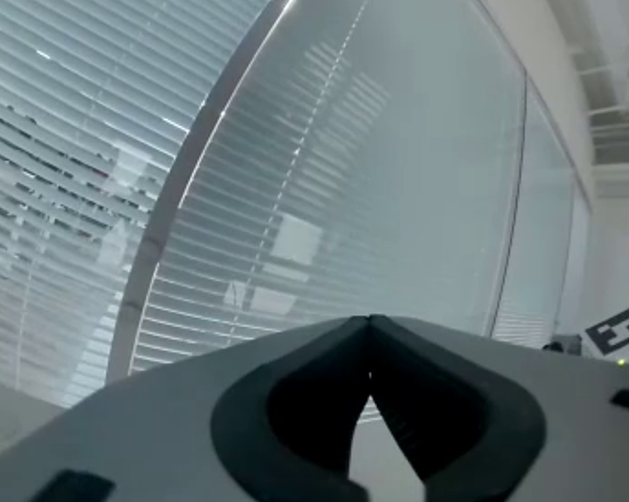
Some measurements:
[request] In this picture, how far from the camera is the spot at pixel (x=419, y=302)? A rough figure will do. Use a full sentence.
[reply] By my estimate, the spot at pixel (x=419, y=302) is 715 millimetres from the camera.
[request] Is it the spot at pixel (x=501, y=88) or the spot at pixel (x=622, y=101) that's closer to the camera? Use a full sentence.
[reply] Between the spot at pixel (x=501, y=88) and the spot at pixel (x=622, y=101), the one closer to the camera is the spot at pixel (x=501, y=88).
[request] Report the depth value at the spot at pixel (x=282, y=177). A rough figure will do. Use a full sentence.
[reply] The camera depth at the spot at pixel (x=282, y=177) is 497 millimetres.
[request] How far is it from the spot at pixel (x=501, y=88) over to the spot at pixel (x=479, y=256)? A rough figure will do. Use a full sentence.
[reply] The spot at pixel (x=501, y=88) and the spot at pixel (x=479, y=256) sit about 719 millimetres from each other.
